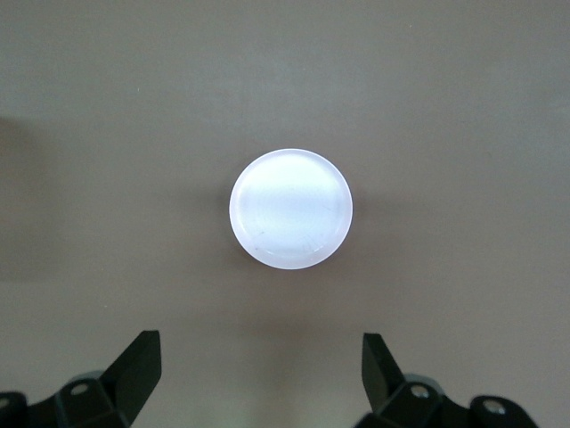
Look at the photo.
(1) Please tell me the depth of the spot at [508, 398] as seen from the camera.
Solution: approximately 61.4 cm
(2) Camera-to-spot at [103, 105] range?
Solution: approximately 49.9 cm
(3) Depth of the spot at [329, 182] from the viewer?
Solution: approximately 51.8 cm
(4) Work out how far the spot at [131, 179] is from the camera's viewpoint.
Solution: approximately 52.3 cm
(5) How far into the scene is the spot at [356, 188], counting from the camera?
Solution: approximately 53.0 cm
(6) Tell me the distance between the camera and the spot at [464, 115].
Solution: approximately 50.8 cm
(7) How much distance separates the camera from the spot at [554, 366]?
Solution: approximately 60.0 cm
